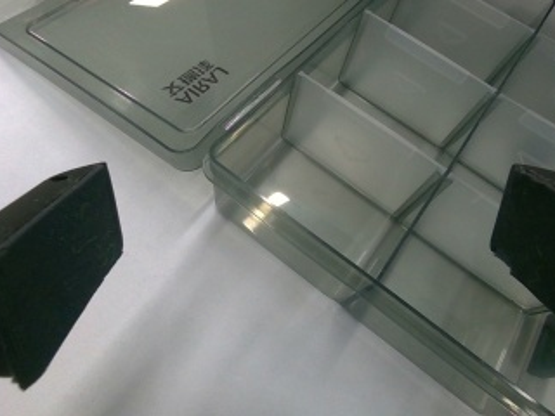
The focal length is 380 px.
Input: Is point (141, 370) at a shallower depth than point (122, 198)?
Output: yes
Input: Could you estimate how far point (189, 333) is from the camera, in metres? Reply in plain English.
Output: From the viewpoint of this photo, point (189, 333) is 0.134 m away.
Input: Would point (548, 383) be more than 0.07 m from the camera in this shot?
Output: yes
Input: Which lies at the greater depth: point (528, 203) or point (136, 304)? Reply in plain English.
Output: Measured from the camera, the farther of point (528, 203) and point (136, 304) is point (136, 304).
